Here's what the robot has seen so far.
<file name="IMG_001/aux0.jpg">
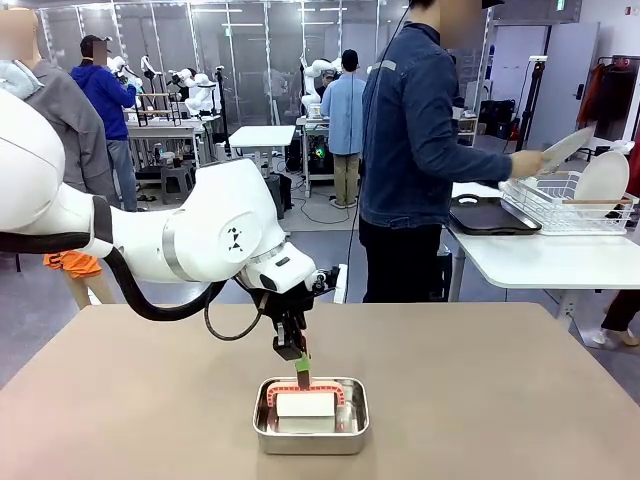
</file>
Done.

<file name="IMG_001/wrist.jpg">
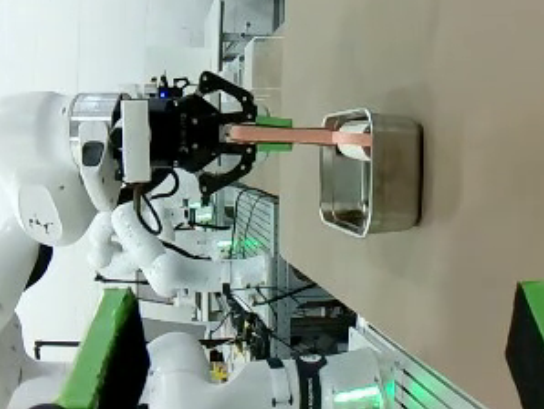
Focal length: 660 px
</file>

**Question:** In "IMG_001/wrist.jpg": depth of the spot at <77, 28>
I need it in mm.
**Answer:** About 4707 mm.

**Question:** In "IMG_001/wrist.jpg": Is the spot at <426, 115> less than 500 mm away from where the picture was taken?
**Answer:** No.

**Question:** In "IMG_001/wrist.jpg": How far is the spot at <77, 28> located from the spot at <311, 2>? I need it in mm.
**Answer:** Looks like 4081 mm.

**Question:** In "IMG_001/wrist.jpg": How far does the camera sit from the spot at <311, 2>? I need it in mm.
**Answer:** Around 1050 mm.

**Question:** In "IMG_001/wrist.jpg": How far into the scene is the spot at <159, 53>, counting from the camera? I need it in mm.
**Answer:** The camera is 4891 mm from the spot at <159, 53>.

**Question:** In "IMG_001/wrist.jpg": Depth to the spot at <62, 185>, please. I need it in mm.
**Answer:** 722 mm from the camera.

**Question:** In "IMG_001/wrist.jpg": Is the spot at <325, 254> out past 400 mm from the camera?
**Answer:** Yes.

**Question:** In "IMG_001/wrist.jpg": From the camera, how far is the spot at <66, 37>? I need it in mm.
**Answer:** Close to 4702 mm.

